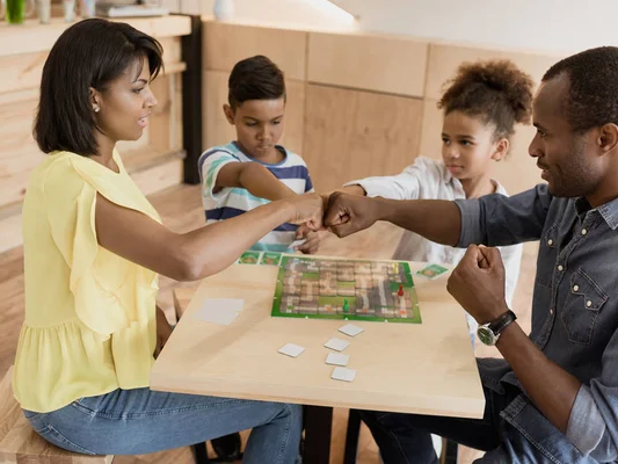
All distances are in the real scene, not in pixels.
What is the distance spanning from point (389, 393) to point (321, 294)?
40 centimetres

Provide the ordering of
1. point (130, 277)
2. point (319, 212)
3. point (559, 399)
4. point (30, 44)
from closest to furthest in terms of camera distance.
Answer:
point (559, 399), point (130, 277), point (319, 212), point (30, 44)

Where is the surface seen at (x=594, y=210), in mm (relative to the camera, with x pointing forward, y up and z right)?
(1366, 44, 579)

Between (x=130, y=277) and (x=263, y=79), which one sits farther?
(x=263, y=79)

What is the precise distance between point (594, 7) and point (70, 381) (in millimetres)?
3433

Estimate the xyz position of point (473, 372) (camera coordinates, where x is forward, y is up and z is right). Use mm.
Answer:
(1276, -268, 313)

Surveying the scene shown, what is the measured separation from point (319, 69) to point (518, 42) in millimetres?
1162

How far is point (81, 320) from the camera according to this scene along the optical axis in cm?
137

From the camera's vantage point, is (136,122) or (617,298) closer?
(617,298)

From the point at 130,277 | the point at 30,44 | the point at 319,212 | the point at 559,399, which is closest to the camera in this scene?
the point at 559,399

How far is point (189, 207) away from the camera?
164 inches

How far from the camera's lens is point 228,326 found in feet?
4.60

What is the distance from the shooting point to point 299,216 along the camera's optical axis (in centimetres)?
168

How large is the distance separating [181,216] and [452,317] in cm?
278

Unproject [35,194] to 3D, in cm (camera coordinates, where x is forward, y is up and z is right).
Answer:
(134, 8, -55)

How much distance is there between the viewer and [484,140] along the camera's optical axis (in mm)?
2048

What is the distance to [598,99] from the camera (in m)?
1.27

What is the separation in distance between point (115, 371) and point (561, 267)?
0.99 m

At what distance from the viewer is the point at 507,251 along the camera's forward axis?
2.02 m

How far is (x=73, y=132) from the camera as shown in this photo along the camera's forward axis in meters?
1.39

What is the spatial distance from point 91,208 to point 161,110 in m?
3.25

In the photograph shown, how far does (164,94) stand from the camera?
171 inches

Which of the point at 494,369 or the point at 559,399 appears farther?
the point at 494,369
